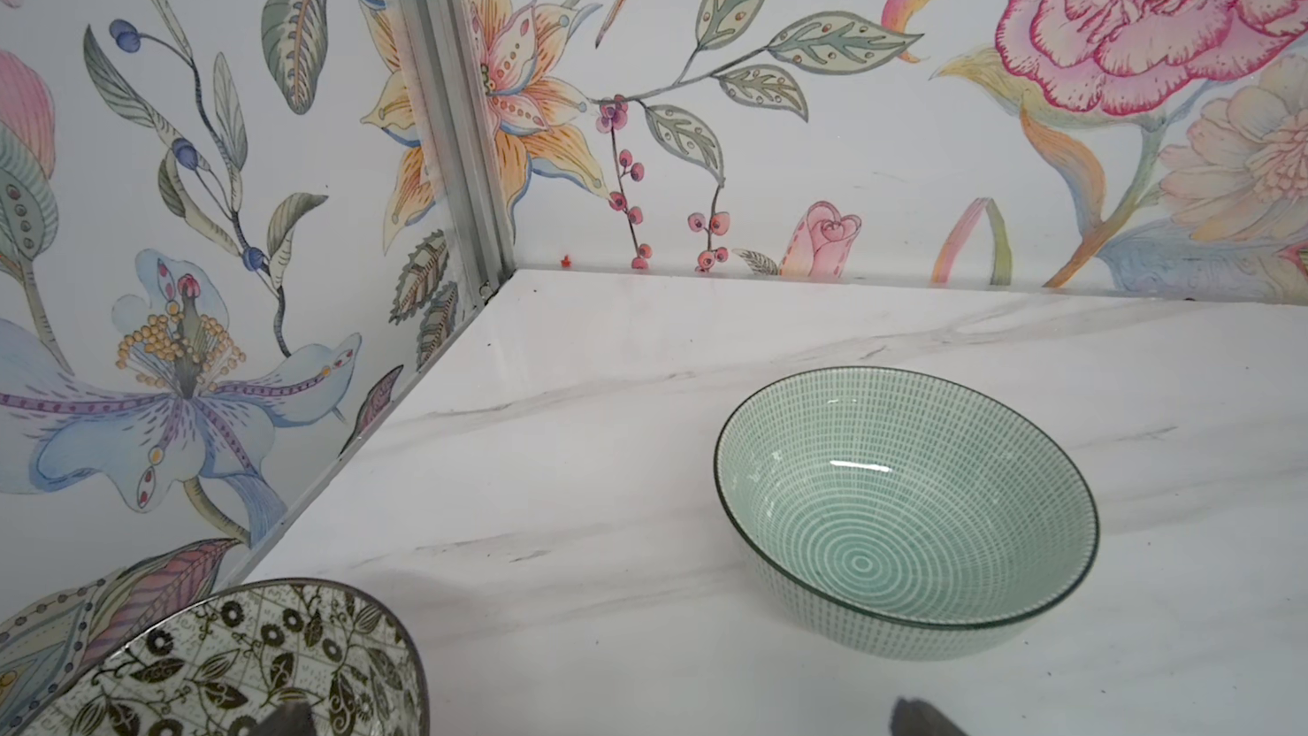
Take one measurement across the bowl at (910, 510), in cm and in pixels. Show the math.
True span ~ 11.4 cm
Edges: (808, 371), (1005, 639)
Span in pixels = sqrt((1005 - 808)**2 + (639 - 371)**2) = 333 px
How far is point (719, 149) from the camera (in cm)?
44.4
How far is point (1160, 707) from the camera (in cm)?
18.8
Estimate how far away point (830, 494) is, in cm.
24.3
